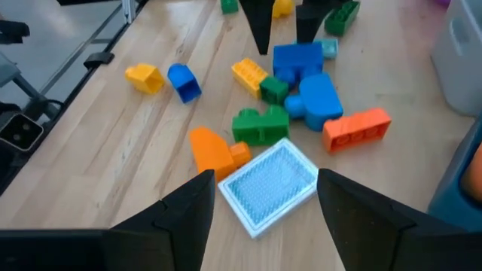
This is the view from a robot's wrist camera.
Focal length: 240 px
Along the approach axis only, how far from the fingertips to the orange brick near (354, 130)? roughly 13.5 centimeters
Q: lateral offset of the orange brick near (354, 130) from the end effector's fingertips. 10.2 centimeters right
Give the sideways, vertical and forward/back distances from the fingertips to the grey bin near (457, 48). 21.4 centimeters right, 5.3 centimeters up, 17.4 centimeters forward
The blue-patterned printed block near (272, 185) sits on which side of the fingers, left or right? right
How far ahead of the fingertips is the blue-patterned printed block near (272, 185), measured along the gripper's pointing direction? roughly 11.2 centimeters
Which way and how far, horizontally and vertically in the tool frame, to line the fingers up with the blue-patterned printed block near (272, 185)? 1.9 centimeters right, 7.4 centimeters down
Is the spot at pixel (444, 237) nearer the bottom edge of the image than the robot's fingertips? yes
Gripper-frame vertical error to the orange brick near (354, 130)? 2.5 centimeters down
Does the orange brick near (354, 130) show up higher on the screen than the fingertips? yes
